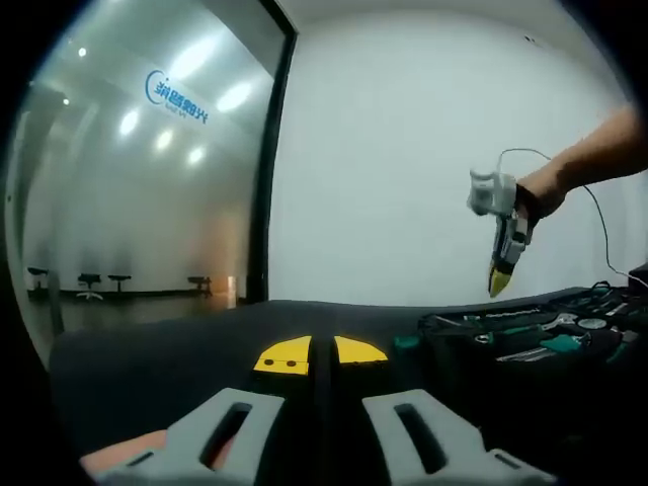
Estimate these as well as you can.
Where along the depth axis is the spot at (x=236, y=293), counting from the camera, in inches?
approximately 25.2 in

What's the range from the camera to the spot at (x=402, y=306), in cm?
approximately 59.5 cm

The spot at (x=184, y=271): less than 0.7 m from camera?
yes

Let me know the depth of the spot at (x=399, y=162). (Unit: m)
approximately 0.636 m

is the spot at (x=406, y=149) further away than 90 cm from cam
no

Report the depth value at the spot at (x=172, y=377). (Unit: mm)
approximately 131 mm

